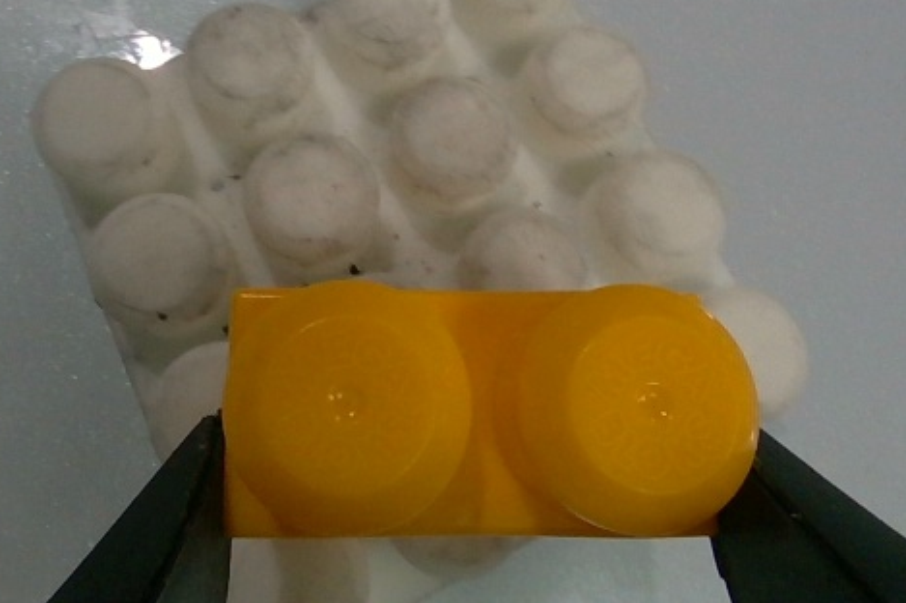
Input: Before I do anything, I need to know how wide the yellow block is. [centimetres] Reply in plain English.
Output: Approximately 2.8 centimeters.
Input: Please estimate the real-world length of the yellow block, taking its longest visible dimension. [centimetres] Reply in plain English.
Output: close to 5.8 centimeters
Input: Report the depth value at the yellow block. [centimetres] Reply in plain English.
Output: 8.2 centimeters, roughly.
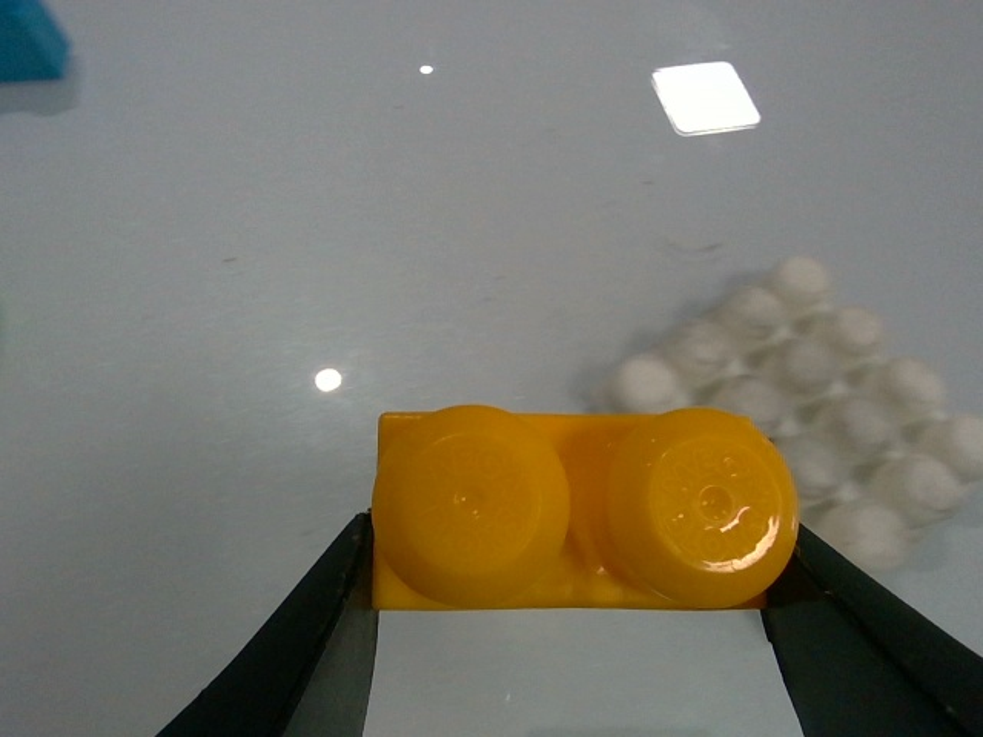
Input: Report the depth value at the yellow block. [centimetres] Reply in plain English.
Output: 8.1 centimeters, roughly.
